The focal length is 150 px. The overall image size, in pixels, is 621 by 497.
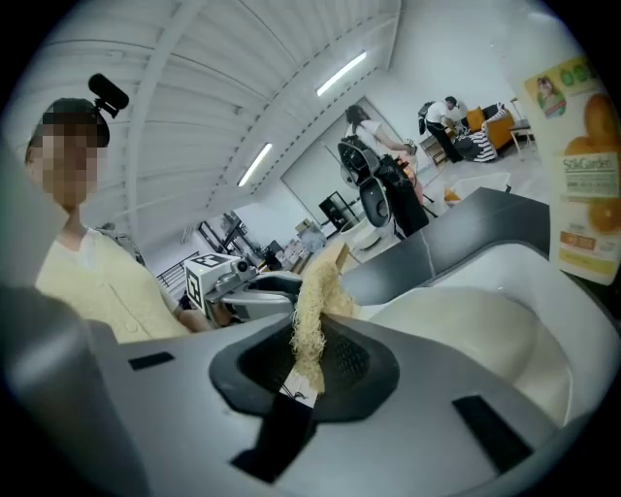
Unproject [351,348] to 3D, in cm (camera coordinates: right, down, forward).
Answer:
(2.2, 5.6, 6.6)

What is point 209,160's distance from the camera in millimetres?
2143

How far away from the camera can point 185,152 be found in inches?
62.21

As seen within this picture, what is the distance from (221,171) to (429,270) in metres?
3.61

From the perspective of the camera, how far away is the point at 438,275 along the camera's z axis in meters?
0.21

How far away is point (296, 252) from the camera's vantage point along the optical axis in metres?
4.58

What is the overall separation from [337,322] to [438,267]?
258 millimetres

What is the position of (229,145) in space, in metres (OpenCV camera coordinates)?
(-1.476, -1.800, 2.203)

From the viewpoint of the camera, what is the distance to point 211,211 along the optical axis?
3.45 m

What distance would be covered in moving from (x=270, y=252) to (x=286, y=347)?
491.1 centimetres

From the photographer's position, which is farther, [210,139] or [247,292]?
[210,139]

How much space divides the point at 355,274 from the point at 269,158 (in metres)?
4.31

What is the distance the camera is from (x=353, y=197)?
405.8 centimetres

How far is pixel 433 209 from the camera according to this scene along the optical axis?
1653mm

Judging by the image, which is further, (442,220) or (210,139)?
(210,139)

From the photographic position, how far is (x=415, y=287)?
0.754ft

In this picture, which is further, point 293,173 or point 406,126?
point 293,173
